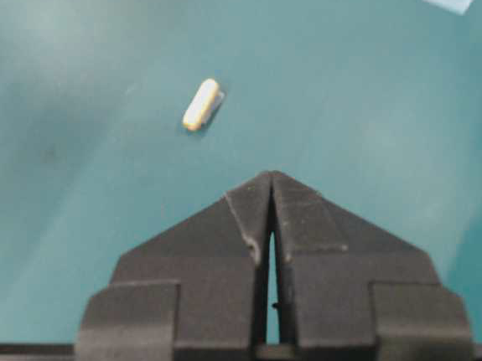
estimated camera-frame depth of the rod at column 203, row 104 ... 23 cm
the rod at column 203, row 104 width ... 1 cm
